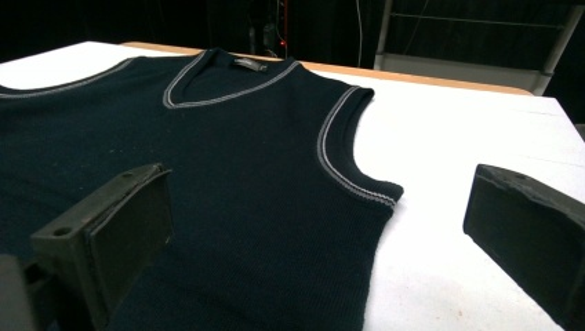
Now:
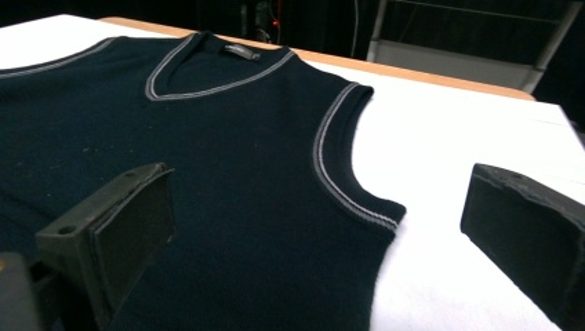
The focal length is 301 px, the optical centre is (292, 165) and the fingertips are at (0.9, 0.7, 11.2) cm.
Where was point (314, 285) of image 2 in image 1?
[318, 254]
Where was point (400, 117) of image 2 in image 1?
[401, 114]
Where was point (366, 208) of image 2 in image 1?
[365, 189]
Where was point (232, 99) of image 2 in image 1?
[242, 105]
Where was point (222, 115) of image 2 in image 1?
[233, 118]
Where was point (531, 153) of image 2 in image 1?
[529, 142]
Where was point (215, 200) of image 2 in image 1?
[228, 188]
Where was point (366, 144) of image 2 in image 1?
[368, 138]
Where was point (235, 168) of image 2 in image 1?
[245, 162]
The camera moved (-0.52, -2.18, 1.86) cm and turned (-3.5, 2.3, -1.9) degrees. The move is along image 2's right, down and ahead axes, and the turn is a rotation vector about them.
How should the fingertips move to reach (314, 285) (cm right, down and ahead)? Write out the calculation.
Same point in image 1: (318, 254)
Lens distortion: small
With the camera's turn undone = (318, 254) rotated by (3.5, -2.3, 1.9) degrees = (303, 235)
Parallax in y = 235 - 285 = -50 px
Pixels from centre = 235 - 165 = 70 px
Depth = (focal length × move down - pixels from centre × move ahead) / parallax = (301 × (-2.18) - 70 × 1.86) / (-50) = (-656.18 - 130.2) / (-50) = -786.38 / (-50) = 15.7 cm
Right of the camera = (x - centre x) × depth / focal length = (314 - 292) × 15.7 / 301 = 1.1 cm
Down from the camera = (y - centre y) × depth / focal length = (285 - 165) × 15.7 / 301 = 6.3 cm
Offset = (right, down, depth) - fingertips = (1.1, 6.3, 15.7) - (0.9, 0.7, 11.2) = (0.2, 5.6, 4.5) cm
Between the fingers? no
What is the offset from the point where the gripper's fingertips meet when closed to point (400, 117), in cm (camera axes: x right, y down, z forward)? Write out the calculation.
Same point in image 1: (401, 114)
Lens distortion: small
With the camera's turn undone = (401, 114) rotated by (3.5, -2.3, 1.9) degrees = (391, 99)
Parallax in y = 99 - 117 = -18 px
Pixels from centre = 99 - 165 = -66 px
Depth = (focal length × move down - pixels from centre × move ahead) / parallax = (301 × (-2.18) - (-66) × 1.86) / (-18) = (-656.18 - (-122.76)) / (-18) = -533.42 / (-18) = 29.6 cm
Right of the camera = (x - centre x) × depth / focal length = (400 - 292) × 29.6 / 301 = 10.6 cm
Down from the camera = (y - centre y) × depth / focal length = (117 - 165) × 29.6 / 301 = -4.7 cm
Offset = (right, down, depth) - fingertips = (10.6, -4.7, 29.6) - (0.9, 0.7, 11.2) = (9.7, -5.4, 18.4) cm
Between the fingers? no
